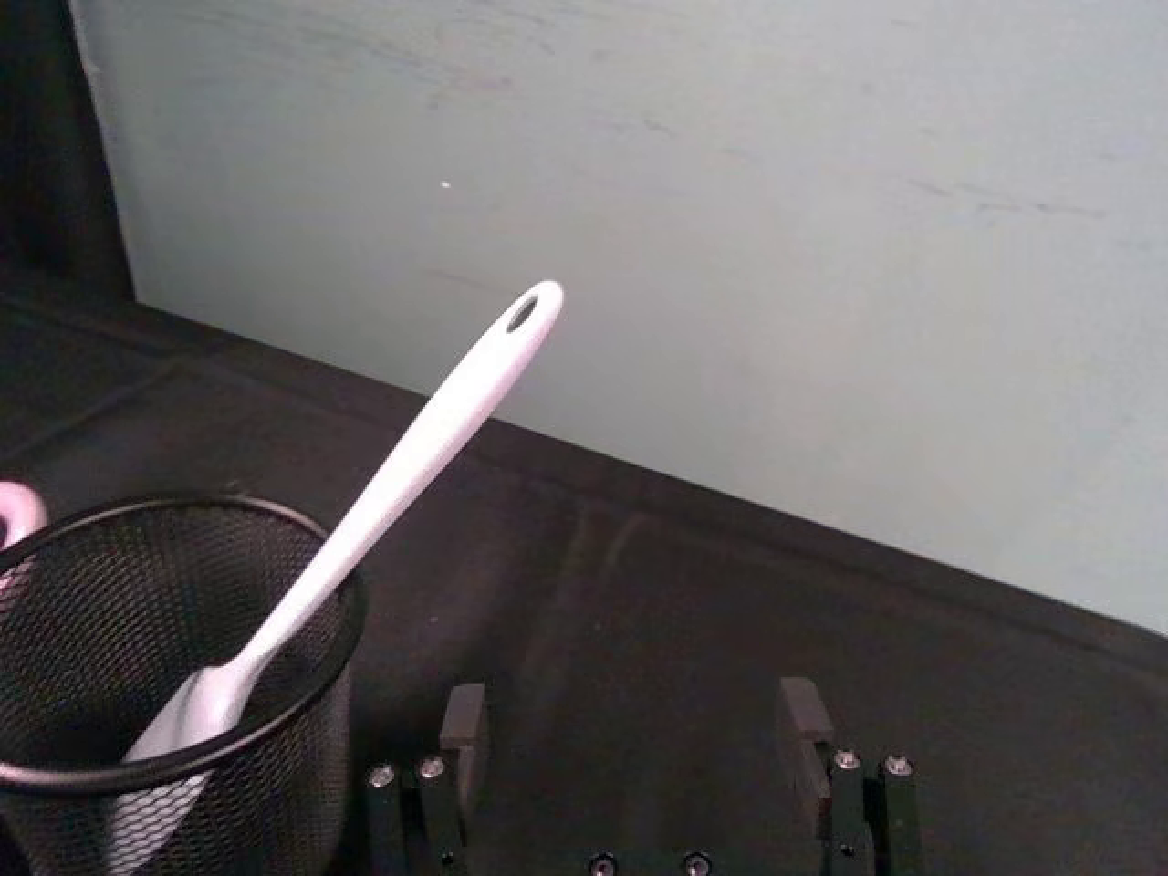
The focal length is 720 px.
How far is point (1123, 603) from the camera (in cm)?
71.5
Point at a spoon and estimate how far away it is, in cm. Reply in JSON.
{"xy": [208, 701], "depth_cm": 19.3}
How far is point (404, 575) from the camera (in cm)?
33.9
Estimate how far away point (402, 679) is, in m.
0.298
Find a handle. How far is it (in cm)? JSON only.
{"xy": [500, 354], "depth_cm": 17.3}
